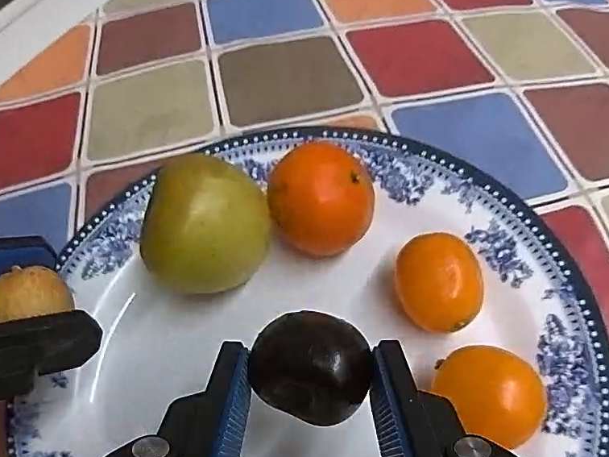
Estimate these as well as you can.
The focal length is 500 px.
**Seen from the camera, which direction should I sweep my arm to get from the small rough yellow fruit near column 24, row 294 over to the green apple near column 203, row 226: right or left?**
Right.

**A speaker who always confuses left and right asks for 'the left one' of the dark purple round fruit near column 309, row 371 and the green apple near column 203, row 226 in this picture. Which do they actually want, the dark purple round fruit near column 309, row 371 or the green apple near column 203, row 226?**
The dark purple round fruit.

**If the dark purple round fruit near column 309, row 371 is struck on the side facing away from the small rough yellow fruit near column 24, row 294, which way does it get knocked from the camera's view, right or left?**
Left.

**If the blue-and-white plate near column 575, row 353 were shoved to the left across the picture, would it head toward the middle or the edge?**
The middle.

